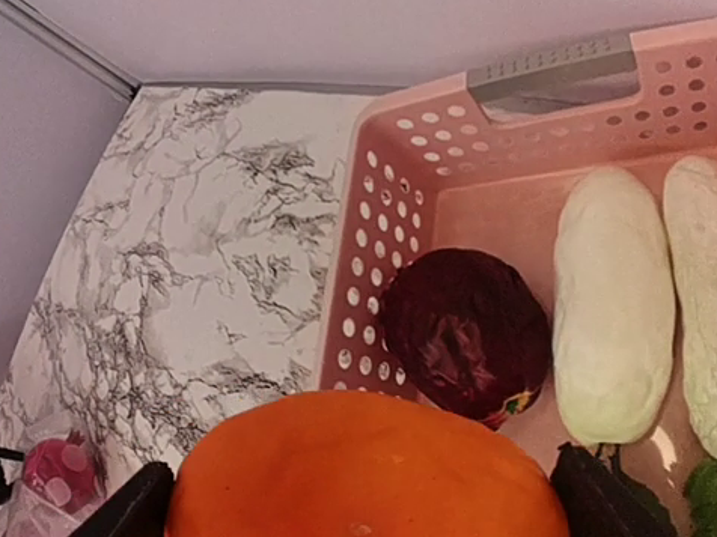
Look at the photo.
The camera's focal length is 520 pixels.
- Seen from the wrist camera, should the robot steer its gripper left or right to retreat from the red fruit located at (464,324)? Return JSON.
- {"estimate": "left"}
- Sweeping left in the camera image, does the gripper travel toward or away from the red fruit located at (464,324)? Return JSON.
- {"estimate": "away from"}
